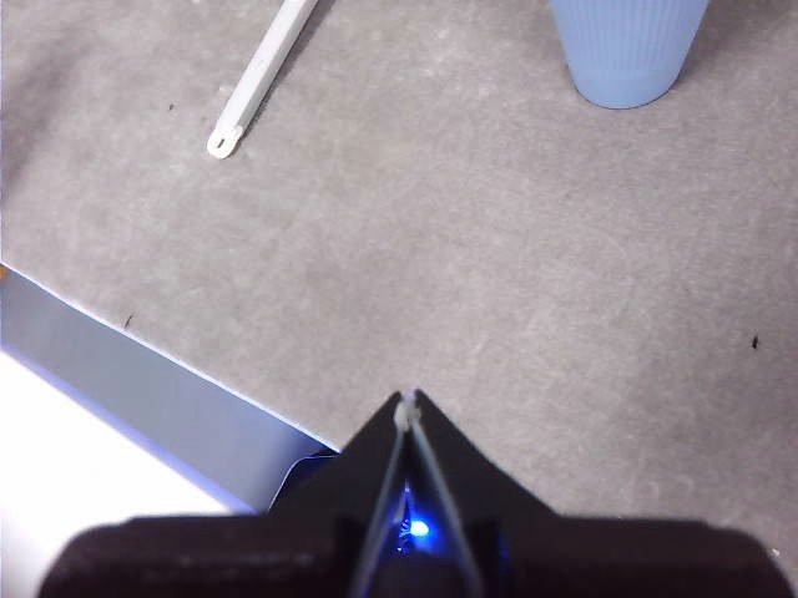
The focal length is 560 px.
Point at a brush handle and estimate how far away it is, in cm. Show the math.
Position in the image: (263, 77)
Edges: (246, 67), (272, 81)
Size in pixels = √((272 − 246)² + (81 − 67)²) = 30 px
True size ≈ 1.9 cm
Distance from the camera = focal length × true size / size in pixels = 560 × 1.9 / 30 = 35.5 cm
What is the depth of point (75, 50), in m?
0.461
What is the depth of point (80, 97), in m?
0.441
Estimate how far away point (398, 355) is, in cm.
30.0
